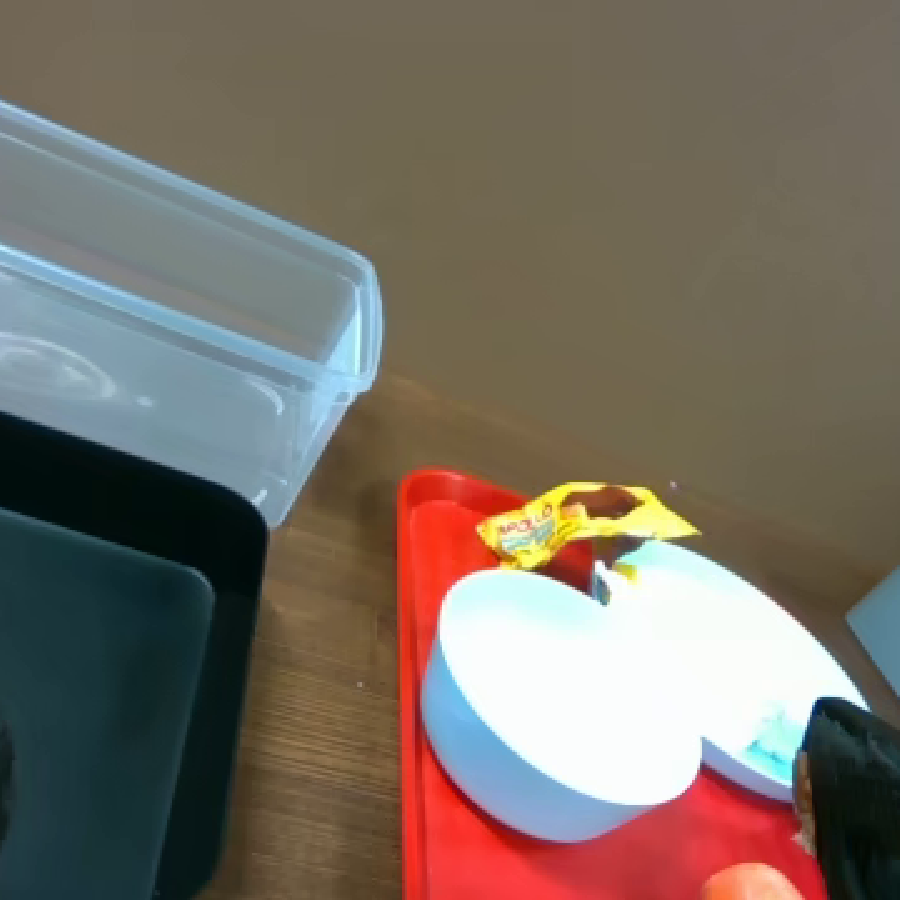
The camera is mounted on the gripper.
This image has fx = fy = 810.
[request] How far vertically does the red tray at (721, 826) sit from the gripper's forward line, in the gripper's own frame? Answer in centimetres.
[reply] down 23.6
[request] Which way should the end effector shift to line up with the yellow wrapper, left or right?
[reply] right
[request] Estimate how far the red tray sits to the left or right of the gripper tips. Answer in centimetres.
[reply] right 13.8
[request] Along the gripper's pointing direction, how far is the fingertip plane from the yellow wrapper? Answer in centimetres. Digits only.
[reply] 30.7
